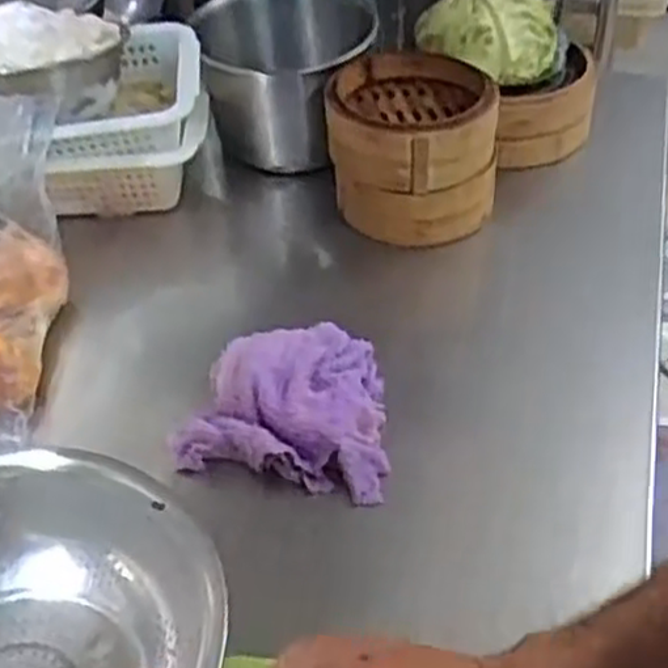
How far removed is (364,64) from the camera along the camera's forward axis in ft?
2.78

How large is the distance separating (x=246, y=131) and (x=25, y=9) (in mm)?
208

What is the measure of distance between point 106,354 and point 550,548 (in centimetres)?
46.8

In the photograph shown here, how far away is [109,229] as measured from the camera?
88.1 centimetres

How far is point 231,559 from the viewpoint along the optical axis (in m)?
0.60

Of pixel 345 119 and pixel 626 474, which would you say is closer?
pixel 626 474

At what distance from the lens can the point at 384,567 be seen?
1.946 ft

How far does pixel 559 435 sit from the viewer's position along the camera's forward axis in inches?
27.17

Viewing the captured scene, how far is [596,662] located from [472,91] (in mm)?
595

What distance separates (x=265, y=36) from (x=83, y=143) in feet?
0.79

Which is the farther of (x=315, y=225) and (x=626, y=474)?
(x=315, y=225)

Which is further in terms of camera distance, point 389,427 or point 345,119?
point 345,119

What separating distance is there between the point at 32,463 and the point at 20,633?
0.10 meters

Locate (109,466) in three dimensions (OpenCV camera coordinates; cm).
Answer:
(-13.4, 8.1, 54.9)

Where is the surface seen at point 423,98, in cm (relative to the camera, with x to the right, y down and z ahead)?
(8.5, -21.6, 86.1)

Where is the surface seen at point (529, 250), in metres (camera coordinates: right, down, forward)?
(0.192, -0.080, 0.878)

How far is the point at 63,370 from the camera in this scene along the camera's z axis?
29.64 inches

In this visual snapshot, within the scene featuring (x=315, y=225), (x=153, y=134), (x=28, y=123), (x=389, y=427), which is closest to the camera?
(x=389, y=427)

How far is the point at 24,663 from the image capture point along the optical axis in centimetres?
53.9

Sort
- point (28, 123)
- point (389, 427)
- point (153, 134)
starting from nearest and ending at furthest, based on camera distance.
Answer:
point (389, 427)
point (28, 123)
point (153, 134)

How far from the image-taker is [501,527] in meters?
0.61

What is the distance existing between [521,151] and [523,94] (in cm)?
5.3

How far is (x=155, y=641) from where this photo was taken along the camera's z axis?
20.59 inches
